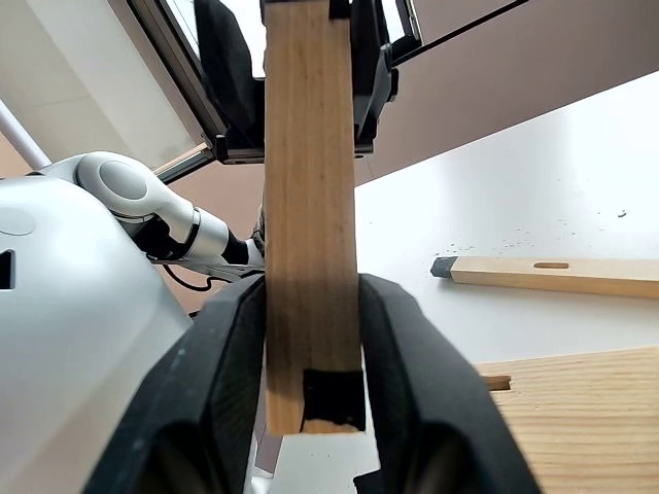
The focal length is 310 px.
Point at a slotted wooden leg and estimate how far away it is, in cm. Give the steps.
Pixel: (310, 146)
Edge pixels: (267, 218), (354, 216)
Size in the image = sqrt((354 - 267)**2 + (218 - 216)**2) = 87 px
True size ~ 2.9 cm
Depth = focal length * true size / size in the image = 310 * 2.9 / 87 = 10.3 cm
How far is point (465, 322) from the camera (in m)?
0.346
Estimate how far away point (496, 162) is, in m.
0.633
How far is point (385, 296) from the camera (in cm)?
7.9
